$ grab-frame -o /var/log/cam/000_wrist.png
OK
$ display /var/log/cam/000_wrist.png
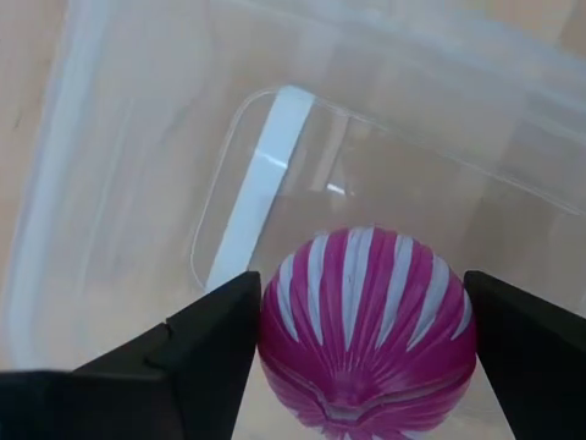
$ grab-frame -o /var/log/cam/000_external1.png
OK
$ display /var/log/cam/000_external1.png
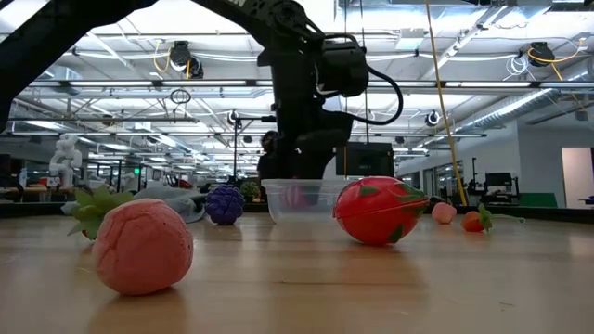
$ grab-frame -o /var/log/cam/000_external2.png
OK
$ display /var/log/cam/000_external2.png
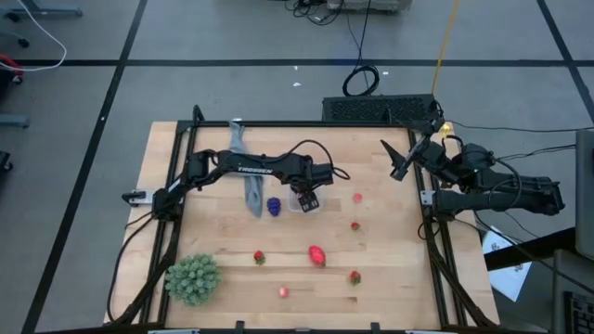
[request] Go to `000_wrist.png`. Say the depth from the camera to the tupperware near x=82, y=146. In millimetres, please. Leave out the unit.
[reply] 152
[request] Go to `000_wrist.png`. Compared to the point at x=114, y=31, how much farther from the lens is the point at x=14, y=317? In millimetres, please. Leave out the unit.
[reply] 30
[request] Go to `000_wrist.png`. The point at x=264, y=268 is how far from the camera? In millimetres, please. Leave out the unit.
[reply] 143
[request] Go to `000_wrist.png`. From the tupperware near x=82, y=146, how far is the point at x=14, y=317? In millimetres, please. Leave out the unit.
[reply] 79
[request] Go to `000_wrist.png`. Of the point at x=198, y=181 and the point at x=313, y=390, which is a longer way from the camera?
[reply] point at x=198, y=181
